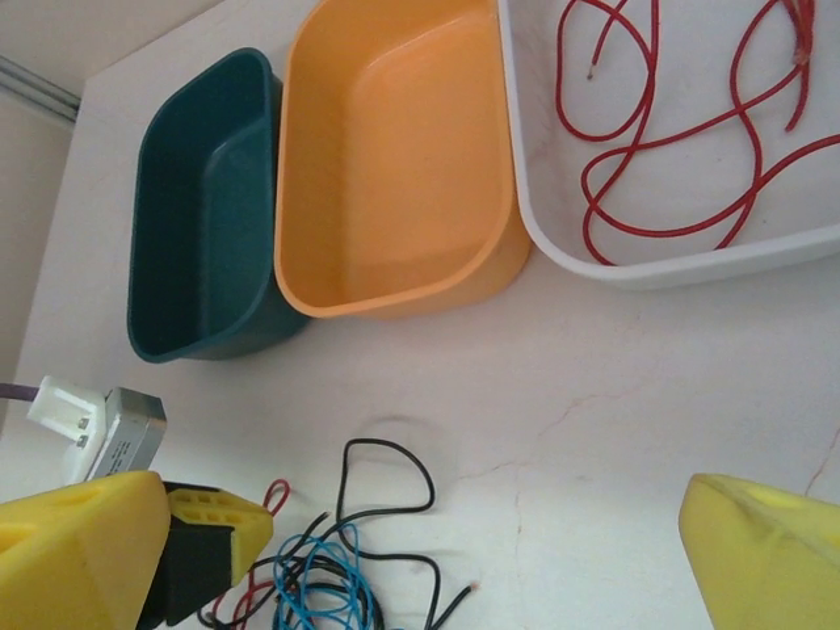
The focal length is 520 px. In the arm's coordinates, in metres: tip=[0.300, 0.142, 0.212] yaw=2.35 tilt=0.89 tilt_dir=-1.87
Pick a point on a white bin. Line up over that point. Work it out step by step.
White bin: at (630, 272)
Spot straight below the gripper: (621, 479)
Gap right in the picture ~ 0.023 m
Gap up in the picture ~ 0.084 m
Picture right, in the arm's axes = (cos(yaw), sin(yaw)) = (cos(2.35), sin(2.35)) = (-0.703, 0.711)
Picture up, in the arm's axes = (-sin(yaw), cos(yaw)) = (-0.711, -0.703)
Move = gap right * picture right + gap up * picture up = 0.023 * (-0.703, 0.711) + 0.084 * (-0.711, -0.703) = (-0.076, -0.043) m
New position = tip + move = (0.300, 0.142) + (-0.076, -0.043) = (0.224, 0.099) m
Length of the move = sqrt((-0.076)**2 + (-0.043)**2) = 0.087 m
Already lined up (within 0.02 m)? 0.087 >= 0.02, so no
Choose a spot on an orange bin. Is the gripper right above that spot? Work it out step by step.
Orange bin: at (394, 158)
Spot straight below the gripper: (621, 479)
Gap right in the picture ~ -0.136 m
Gap up in the picture ~ 0.225 m
Picture right, in the arm's axes = (cos(yaw), sin(yaw)) = (cos(2.35), sin(2.35)) = (-0.703, 0.711)
Picture up, in the arm's axes = (-sin(yaw), cos(yaw)) = (-0.711, -0.703)
Move = gap right * picture right + gap up * picture up = -0.136 * (-0.703, 0.711) + 0.225 * (-0.711, -0.703) = (-0.064, -0.255) m
New position = tip + move = (0.300, 0.142) + (-0.064, -0.255) = (0.236, -0.113) m
Length of the move = sqrt((-0.064)**2 + (-0.255)**2) = 0.263 m
Lined up (within 0.02 m)? 0.263 >= 0.02, so no
